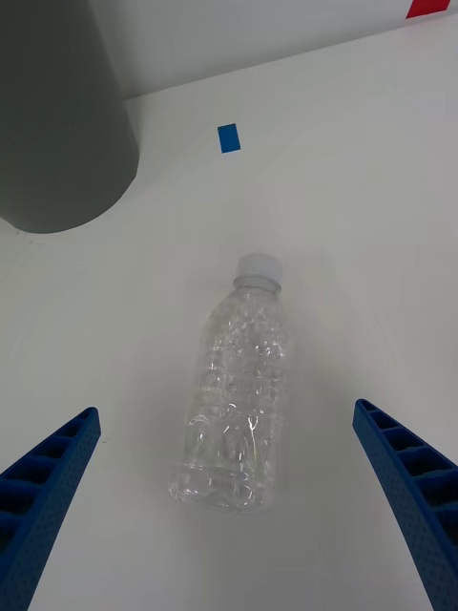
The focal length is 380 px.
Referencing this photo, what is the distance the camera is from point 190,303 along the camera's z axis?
304 mm

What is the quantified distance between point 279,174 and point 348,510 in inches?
10.87

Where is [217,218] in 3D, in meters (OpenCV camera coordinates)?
(-0.007, -0.080, 0.336)

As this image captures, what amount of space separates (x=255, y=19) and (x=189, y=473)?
1.425ft

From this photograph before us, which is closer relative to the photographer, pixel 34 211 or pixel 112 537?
pixel 112 537

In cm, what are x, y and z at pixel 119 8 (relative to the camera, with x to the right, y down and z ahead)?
(-10.1, -28.9, 35.6)

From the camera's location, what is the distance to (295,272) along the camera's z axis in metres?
0.301

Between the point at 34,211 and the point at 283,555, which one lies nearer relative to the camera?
the point at 283,555

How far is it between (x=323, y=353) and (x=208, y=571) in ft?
0.516

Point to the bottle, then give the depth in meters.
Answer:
(239, 391), 0.223 meters

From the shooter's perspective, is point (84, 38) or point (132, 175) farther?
point (132, 175)

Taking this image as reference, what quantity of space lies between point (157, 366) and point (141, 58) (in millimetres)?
335

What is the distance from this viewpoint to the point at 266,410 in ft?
0.779

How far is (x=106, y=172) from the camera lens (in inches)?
13.14

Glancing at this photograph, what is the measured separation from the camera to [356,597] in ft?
0.686

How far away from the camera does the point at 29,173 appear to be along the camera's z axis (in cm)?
28.6

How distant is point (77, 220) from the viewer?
35.0 centimetres

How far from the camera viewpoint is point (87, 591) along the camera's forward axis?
23.0 centimetres
